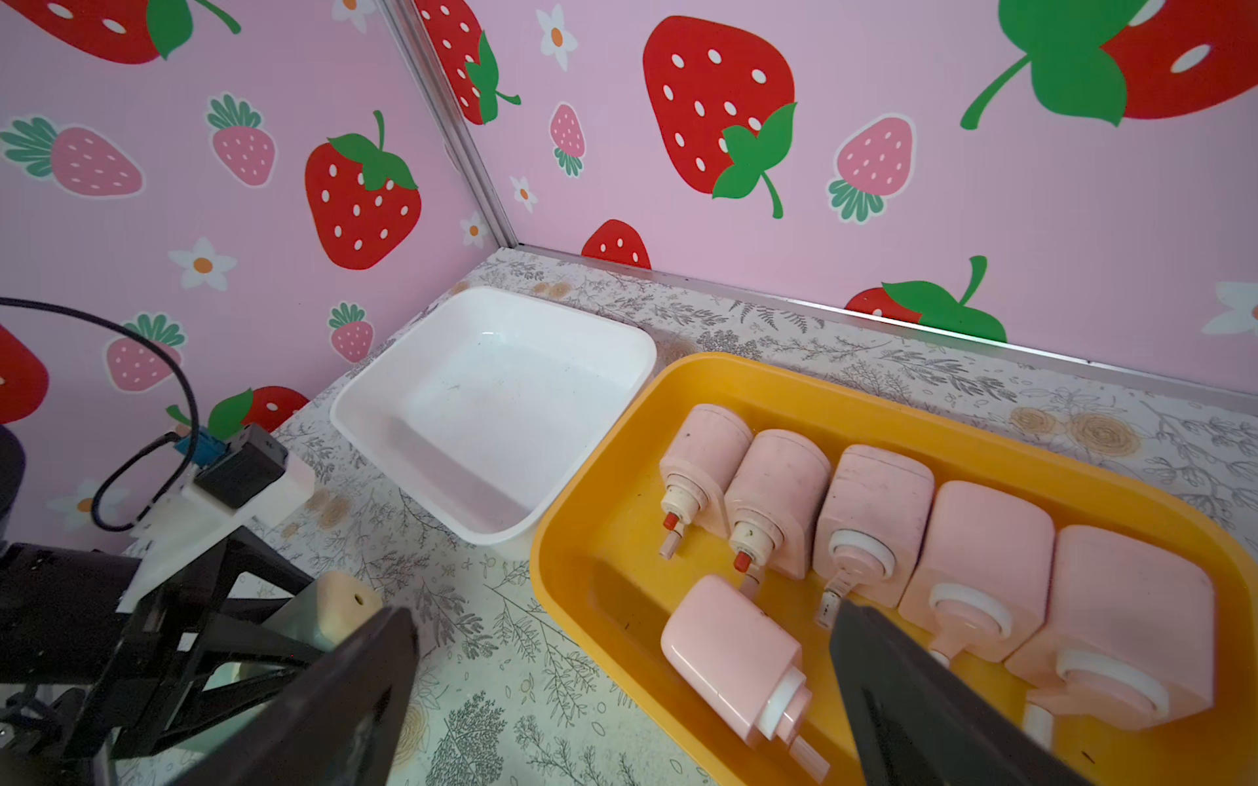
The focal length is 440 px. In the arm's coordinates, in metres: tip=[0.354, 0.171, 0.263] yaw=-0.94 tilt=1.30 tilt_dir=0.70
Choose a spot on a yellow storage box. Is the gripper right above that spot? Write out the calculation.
Yellow storage box: pixel (544, 543)
Where the gripper would land: below the picture
Gap right in the picture: about -0.106 m
Gap up in the picture: about 0.131 m
Picture right, in the arm's axes = (cos(yaw), sin(yaw)) = (cos(-0.94), sin(-0.94)) = (0.590, -0.808)
Picture up, in the arm's axes = (-sin(yaw), cos(yaw)) = (0.808, 0.590)
Move = gap right * picture right + gap up * picture up = -0.106 * (0.590, -0.808) + 0.131 * (0.808, 0.590) = (0.043, 0.163) m
Goal = tip + move = (0.354, 0.171) + (0.043, 0.163) = (0.397, 0.334) m
Length of the move = sqrt(0.043^2 + 0.163^2) = 0.169 m
Lined up (within 0.02 m)? 0.169 >= 0.02, so no
